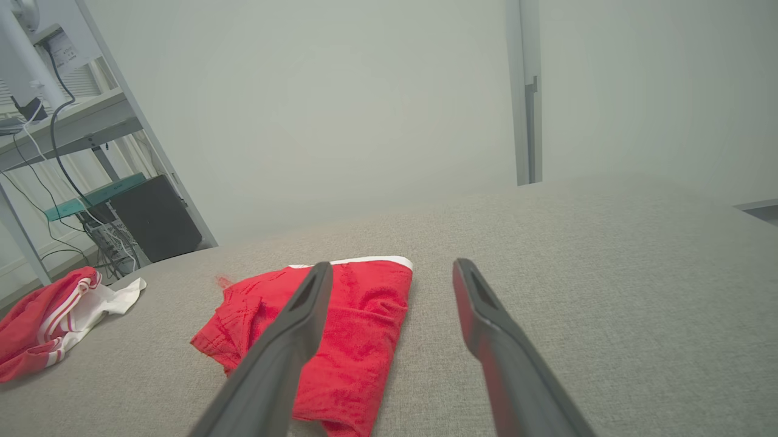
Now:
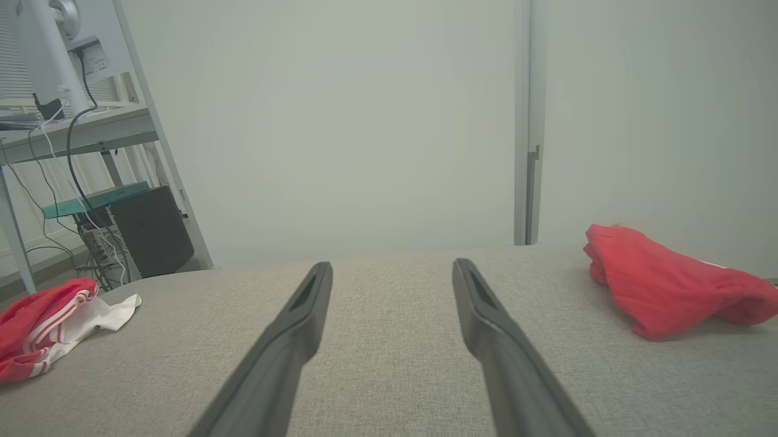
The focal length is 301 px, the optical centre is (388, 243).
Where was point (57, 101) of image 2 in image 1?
[36, 100]
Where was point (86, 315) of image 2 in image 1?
[92, 303]
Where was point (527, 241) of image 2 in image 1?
[531, 179]
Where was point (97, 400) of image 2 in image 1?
[110, 379]
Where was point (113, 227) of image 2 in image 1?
[117, 221]
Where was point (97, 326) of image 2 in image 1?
[105, 312]
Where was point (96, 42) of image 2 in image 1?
[59, 31]
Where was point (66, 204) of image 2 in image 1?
[67, 205]
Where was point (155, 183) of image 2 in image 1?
[152, 173]
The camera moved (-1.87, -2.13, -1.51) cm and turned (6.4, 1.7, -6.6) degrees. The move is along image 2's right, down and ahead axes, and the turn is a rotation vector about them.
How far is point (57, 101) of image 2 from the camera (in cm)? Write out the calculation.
Match in image 1: (36, 100)
Lens distortion: too large to triangulate
Depth ≈ 91.1 cm
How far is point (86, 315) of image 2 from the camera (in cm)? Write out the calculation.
Match in image 1: (92, 303)
Lens distortion: too large to triangulate
Depth ≈ 41.2 cm
